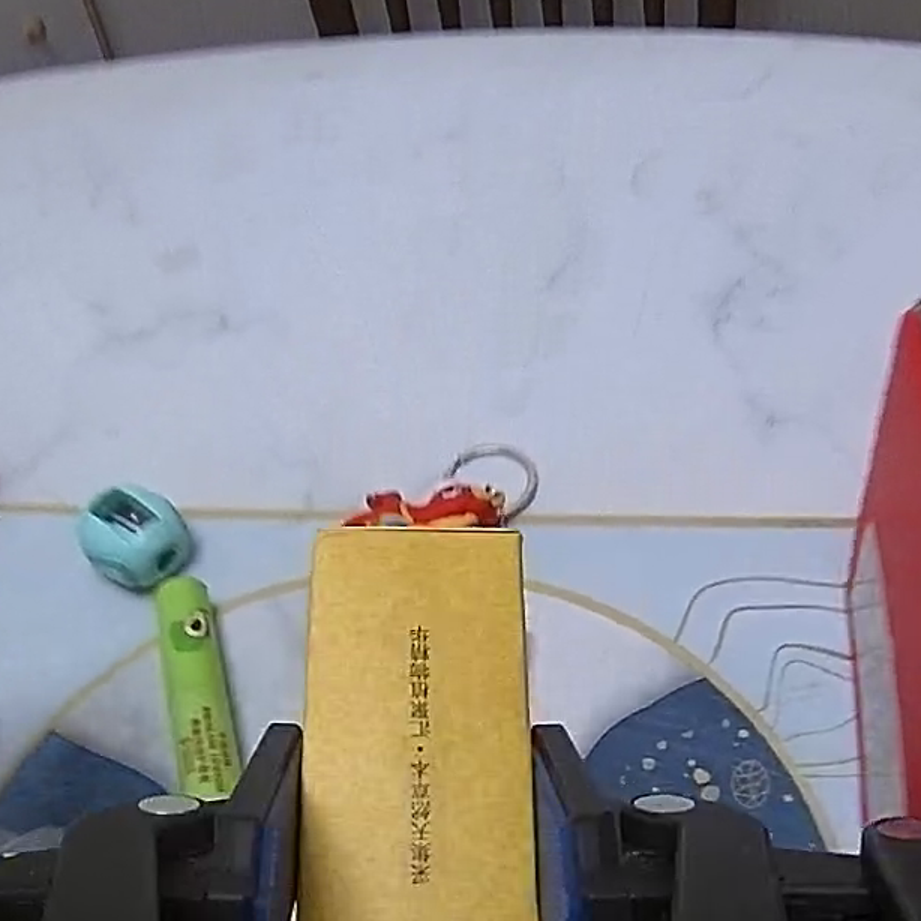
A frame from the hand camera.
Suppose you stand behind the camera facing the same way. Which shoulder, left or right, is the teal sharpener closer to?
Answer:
Left
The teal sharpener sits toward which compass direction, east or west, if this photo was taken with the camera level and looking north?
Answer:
West
